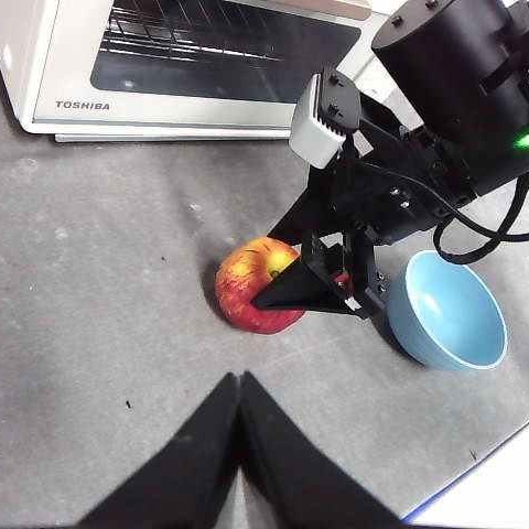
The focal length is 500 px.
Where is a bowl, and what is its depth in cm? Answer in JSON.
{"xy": [445, 319], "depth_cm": 52.3}
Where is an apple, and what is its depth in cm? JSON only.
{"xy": [257, 261], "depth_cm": 37.6}
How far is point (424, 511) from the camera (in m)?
0.404
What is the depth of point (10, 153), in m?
0.390
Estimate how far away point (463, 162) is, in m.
0.296
